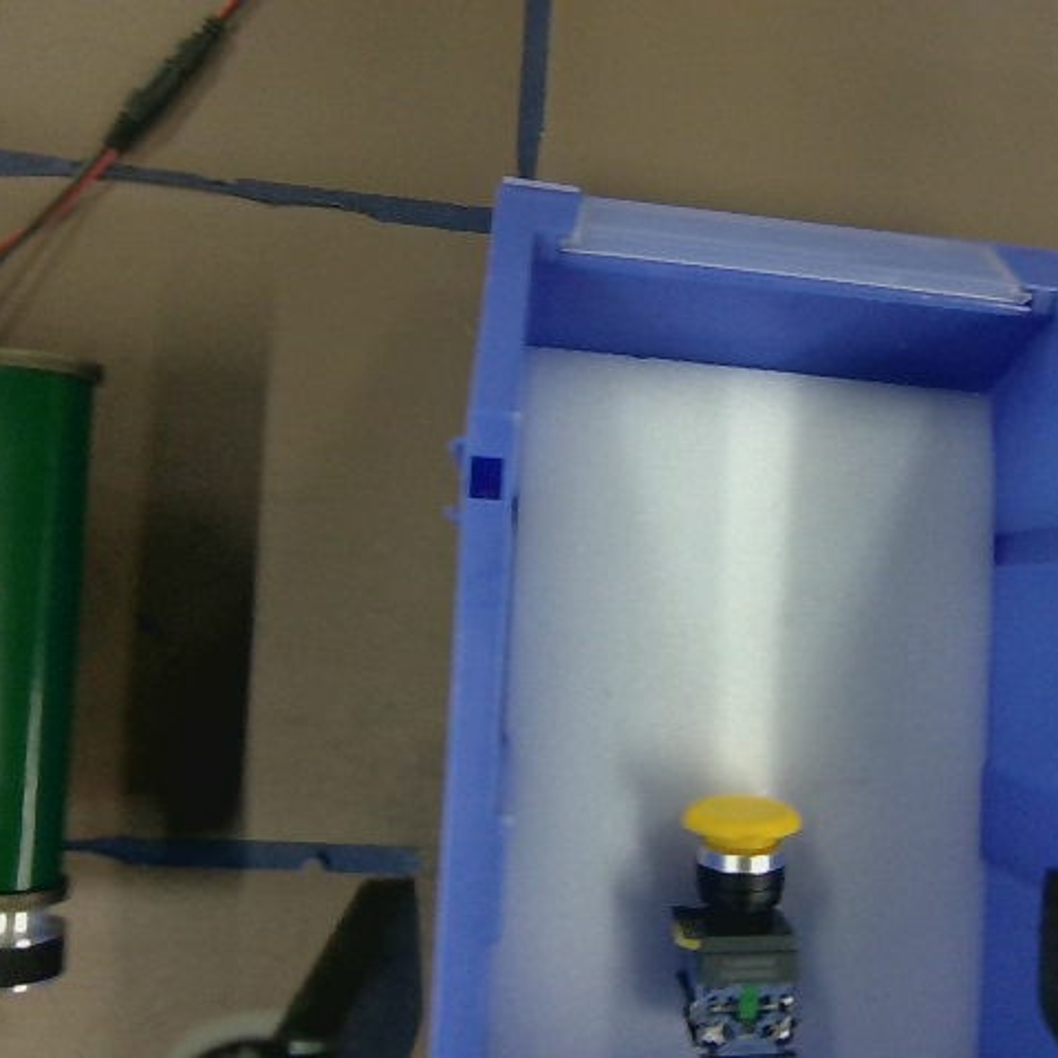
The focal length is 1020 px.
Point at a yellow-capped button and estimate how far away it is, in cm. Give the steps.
Position in the image: (739, 825)
Edges: (684, 825), (801, 825)
Size in pixels = 801 - 684 = 117 px
True size: about 4.2 cm
Depth = focal length * true size / size in pixels = 1020 * 4.2 / 117 = 36.6 cm
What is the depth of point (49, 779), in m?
0.31
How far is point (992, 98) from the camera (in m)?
0.41
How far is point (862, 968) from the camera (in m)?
0.39
